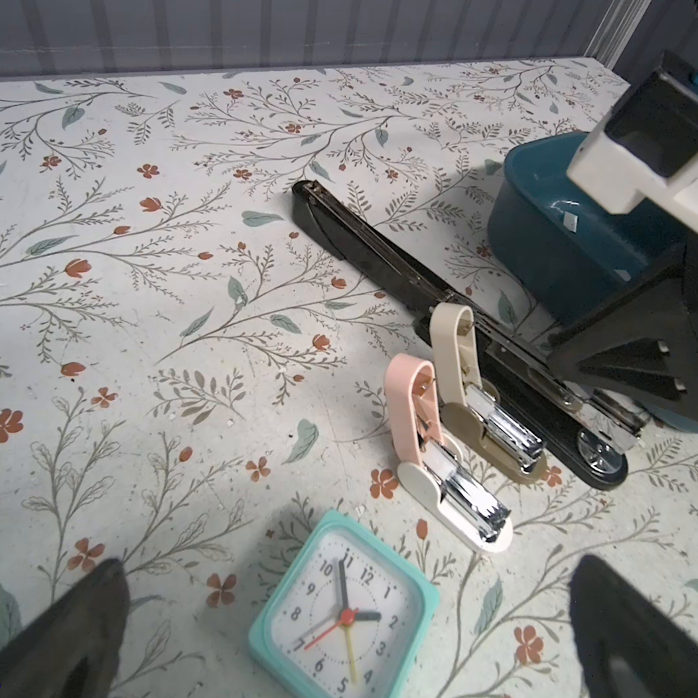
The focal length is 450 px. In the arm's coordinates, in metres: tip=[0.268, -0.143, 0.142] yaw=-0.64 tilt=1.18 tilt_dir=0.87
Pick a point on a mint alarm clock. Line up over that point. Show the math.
Mint alarm clock: pixel (344, 617)
Going straight down, the gripper lands at: (301, 656)
Offset right in the image ≈ 0.017 m
Offset up in the image ≈ 0.013 m
Image right, in the arm's axes = (cos(yaw), sin(yaw)) = (cos(-0.64), sin(-0.64)) = (0.802, -0.597)
Image up, in the arm's axes = (-sin(yaw), cos(yaw)) = (0.597, 0.802)
Move = offset right * image right + offset up * image up = 0.017 * (0.802, -0.597) + 0.013 * (0.597, 0.802) = (0.021, 0.000) m
New position = tip + move = (0.268, -0.143) + (0.021, 0.000) = (0.289, -0.143) m
Length of the move = sqrt(0.021^2 + 0.000^2) = 0.021 m
Lined up already (within 0.02 m)? 0.021 >= 0.02, so no
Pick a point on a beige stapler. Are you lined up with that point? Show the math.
Beige stapler: pixel (458, 355)
Going straight down, the gripper lands at: (301, 656)
Offset right in the image ≈ 0.080 m
Offset up in the image ≈ 0.131 m
Image right, in the arm's axes = (cos(yaw), sin(yaw)) = (cos(-0.64), sin(-0.64)) = (0.802, -0.597)
Image up, in the arm's axes = (-sin(yaw), cos(yaw)) = (0.597, 0.802)
Move = offset right * image right + offset up * image up = 0.080 * (0.802, -0.597) + 0.131 * (0.597, 0.802) = (0.142, 0.057) m
New position = tip + move = (0.268, -0.143) + (0.142, 0.057) = (0.410, -0.086) m
Length of the move = sqrt(0.142^2 + 0.057^2) = 0.153 m
Lined up (within 0.02 m)? 0.153 >= 0.02, so no
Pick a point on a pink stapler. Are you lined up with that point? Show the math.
Pink stapler: pixel (414, 411)
Going straight down, the gripper lands at: (301, 656)
Offset right in the image ≈ 0.046 m
Offset up in the image ≈ 0.086 m
Image right, in the arm's axes = (cos(yaw), sin(yaw)) = (cos(-0.64), sin(-0.64)) = (0.802, -0.597)
Image up, in the arm's axes = (-sin(yaw), cos(yaw)) = (0.597, 0.802)
Move = offset right * image right + offset up * image up = 0.046 * (0.802, -0.597) + 0.086 * (0.597, 0.802) = (0.088, 0.042) m
New position = tip + move = (0.268, -0.143) + (0.088, 0.042) = (0.356, -0.101) m
Length of the move = sqrt(0.088^2 + 0.042^2) = 0.098 m
Lined up (within 0.02 m)? 0.098 >= 0.02, so no
